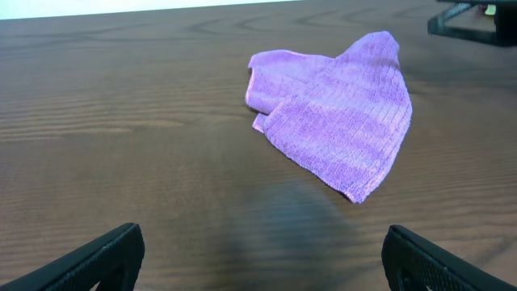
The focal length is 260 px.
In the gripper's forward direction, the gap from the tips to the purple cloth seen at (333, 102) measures 25.2 centimetres.
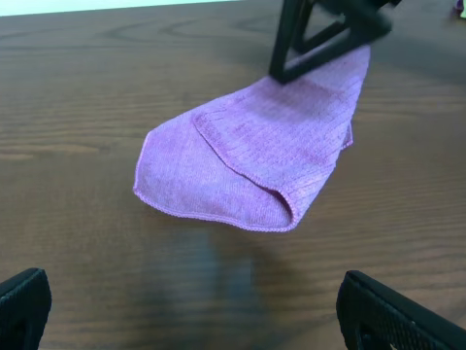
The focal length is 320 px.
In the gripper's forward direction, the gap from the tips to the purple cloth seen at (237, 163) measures 17.7 centimetres.
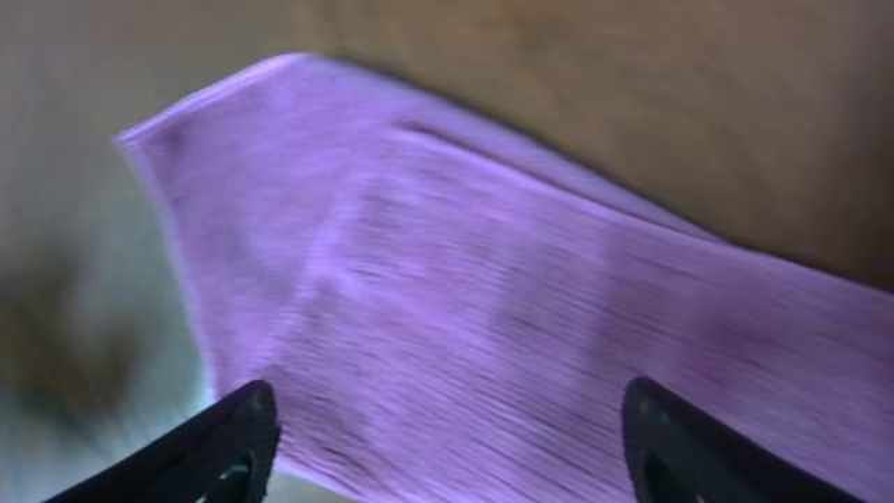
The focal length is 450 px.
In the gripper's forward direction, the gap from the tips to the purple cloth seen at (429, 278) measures 8.2 centimetres.
